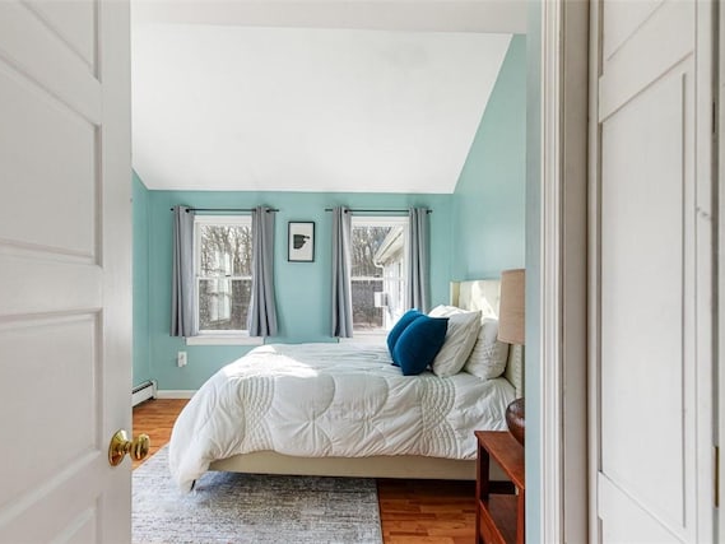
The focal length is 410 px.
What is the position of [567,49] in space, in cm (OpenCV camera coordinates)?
(46, -50, 94)

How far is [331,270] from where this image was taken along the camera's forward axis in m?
4.42

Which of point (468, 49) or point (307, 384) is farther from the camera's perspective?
point (468, 49)

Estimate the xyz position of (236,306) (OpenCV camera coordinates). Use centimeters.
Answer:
(-142, 39, 458)

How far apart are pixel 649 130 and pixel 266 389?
2031 mm

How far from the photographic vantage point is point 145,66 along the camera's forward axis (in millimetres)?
3014

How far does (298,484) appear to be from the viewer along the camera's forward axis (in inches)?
97.2

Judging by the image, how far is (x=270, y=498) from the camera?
231 cm

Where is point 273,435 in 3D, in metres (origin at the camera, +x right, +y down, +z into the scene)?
(-0.48, 0.88, 2.20)

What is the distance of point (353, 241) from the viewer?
15.0 ft

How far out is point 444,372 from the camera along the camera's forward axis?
8.07ft

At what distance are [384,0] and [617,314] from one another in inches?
56.0

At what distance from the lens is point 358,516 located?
2149 millimetres

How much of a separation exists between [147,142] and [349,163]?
191cm

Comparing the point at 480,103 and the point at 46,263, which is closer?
the point at 46,263

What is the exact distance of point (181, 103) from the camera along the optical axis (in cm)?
338

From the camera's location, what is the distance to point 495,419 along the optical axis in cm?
220

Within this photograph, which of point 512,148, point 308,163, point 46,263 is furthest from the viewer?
point 308,163

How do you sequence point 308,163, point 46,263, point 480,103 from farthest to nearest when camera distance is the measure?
1. point 308,163
2. point 480,103
3. point 46,263

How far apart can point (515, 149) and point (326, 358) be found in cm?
192

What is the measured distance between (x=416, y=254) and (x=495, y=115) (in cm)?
163

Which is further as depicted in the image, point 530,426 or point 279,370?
point 279,370

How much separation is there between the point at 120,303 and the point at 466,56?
2.97 metres
